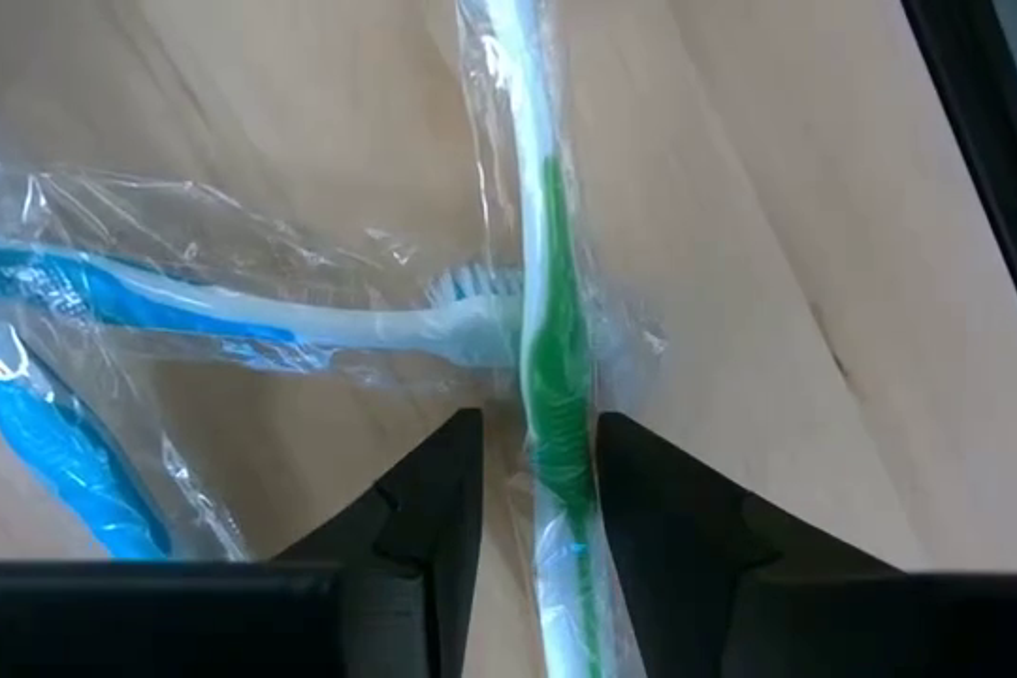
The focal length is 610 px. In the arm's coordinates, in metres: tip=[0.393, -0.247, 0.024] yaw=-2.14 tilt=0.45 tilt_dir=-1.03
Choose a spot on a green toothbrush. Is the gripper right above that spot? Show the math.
Green toothbrush: pixel (545, 283)
Spot straight below the gripper: (544, 450)
Offset right in the image ≈ -0.004 m
Offset up in the image ≈ 0.028 m
Image right, in the arm's axes = (cos(yaw), sin(yaw)) = (cos(-2.14), sin(-2.14)) = (-0.539, -0.842)
Image up, in the arm's axes = (-sin(yaw), cos(yaw)) = (0.842, -0.539)
Move = offset right × image right + offset up × image up = -0.004 × (-0.539, -0.842) + 0.028 × (0.842, -0.539) = (0.026, -0.012) m
New position = tip + move = (0.393, -0.247) + (0.026, -0.012) = (0.419, -0.259) m
Distance to move = √(0.026² + (-0.012)²) = 0.029 m
Lined up (within 0.02 m)? 0.029 ≥ 0.02, so no
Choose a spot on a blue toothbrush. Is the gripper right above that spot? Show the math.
Blue toothbrush: pixel (164, 309)
Spot straight below the gripper: (544, 450)
Offset right in the image ≈ -0.061 m
Offset up in the image ≈ 0.024 m
Image right, in the arm's axes = (cos(yaw), sin(yaw)) = (cos(-2.14), sin(-2.14)) = (-0.539, -0.842)
Image up, in the arm's axes = (-sin(yaw), cos(yaw)) = (0.842, -0.539)
Move = offset right × image right + offset up × image up = -0.061 × (-0.539, -0.842) + 0.024 × (0.842, -0.539) = (0.053, 0.038) m
New position = tip + move = (0.393, -0.247) + (0.053, 0.038) = (0.446, -0.209) m
Distance to move = √(0.053² + 0.038²) = 0.065 m
Lined up (within 0.02 m)? 0.065 ≥ 0.02, so no
